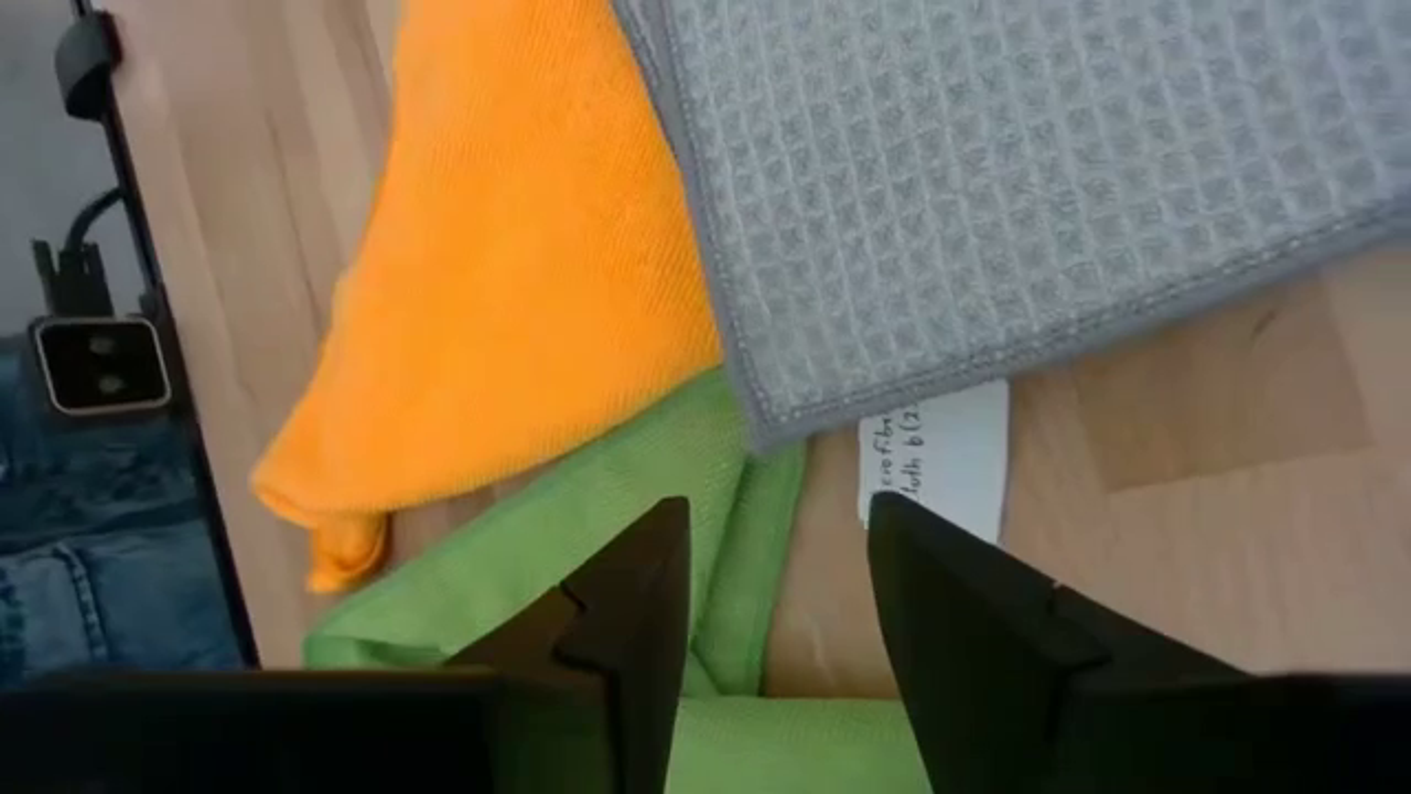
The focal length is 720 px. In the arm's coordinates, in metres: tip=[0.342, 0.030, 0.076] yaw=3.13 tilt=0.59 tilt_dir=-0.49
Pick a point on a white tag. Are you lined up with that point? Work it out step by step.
White tag: pixel (933, 455)
Going straight down, the gripper lands at: (916, 447)
Gap right in the picture ~ 0.004 m
Gap up in the picture ~ -0.002 m
Picture right, in the arm's axes = (cos(yaw), sin(yaw)) = (cos(3.13), sin(3.13)) = (-1.000, 0.012)
Picture up, in the arm's axes = (-sin(yaw), cos(yaw)) = (-0.012, -1.000)
Move = gap right * picture right + gap up * picture up = 0.004 * (-1.000, 0.012) + (-0.002) * (-0.012, -1.000) = (-0.004, 0.002) m
Goal = tip + move = (0.342, 0.030) + (-0.004, 0.002) = (0.338, 0.032) m
Distance to move = sqrt((-0.004)**2 + 0.002**2) = 0.004 m
Lined up (within 0.02 m)? 0.004 < 0.02, so yes
